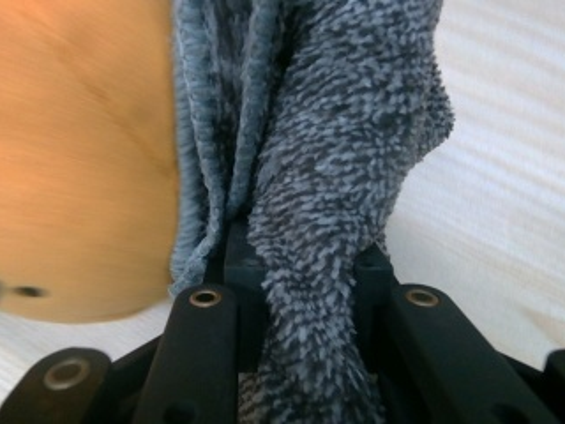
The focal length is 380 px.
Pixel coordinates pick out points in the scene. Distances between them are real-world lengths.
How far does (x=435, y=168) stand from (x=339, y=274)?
110 millimetres

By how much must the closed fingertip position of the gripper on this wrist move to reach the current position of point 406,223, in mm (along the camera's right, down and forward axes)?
(49, -4, 47)

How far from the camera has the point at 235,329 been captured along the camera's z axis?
0.210ft

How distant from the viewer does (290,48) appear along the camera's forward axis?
7.7cm

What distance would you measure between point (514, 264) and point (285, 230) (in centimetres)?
12.5

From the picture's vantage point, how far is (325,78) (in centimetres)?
7.4

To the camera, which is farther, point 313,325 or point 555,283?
point 555,283

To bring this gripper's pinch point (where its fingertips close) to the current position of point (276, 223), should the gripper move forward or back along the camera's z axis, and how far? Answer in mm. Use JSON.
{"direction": "back", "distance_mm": 36}

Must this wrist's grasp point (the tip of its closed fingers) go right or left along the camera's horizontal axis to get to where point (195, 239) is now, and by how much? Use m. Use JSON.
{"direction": "left", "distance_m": 0.023}

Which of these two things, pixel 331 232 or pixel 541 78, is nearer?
pixel 331 232

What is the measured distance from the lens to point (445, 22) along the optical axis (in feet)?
0.585

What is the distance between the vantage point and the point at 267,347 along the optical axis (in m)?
0.075

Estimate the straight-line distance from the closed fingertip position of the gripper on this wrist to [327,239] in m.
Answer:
0.041

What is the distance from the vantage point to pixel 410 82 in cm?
7.3

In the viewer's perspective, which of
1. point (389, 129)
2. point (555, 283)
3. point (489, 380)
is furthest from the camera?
point (555, 283)

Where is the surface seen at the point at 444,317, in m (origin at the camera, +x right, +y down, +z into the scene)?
(0.028, 0.018, 0.068)

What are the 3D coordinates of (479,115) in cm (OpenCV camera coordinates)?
(8.4, -4.1, 17.0)

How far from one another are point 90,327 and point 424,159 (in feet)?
0.498

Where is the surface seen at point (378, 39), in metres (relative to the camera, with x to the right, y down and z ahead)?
(0.017, -0.031, 0.071)

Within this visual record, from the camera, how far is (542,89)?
174 mm

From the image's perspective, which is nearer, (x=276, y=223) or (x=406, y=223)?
(x=276, y=223)

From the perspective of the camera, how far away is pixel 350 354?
71 millimetres

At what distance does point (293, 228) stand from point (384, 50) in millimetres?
37

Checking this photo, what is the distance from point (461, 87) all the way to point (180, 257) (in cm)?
14.6

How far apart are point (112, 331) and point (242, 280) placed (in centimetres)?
9.4

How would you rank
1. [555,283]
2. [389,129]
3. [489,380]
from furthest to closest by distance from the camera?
[555,283]
[389,129]
[489,380]

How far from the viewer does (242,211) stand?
0.296 ft
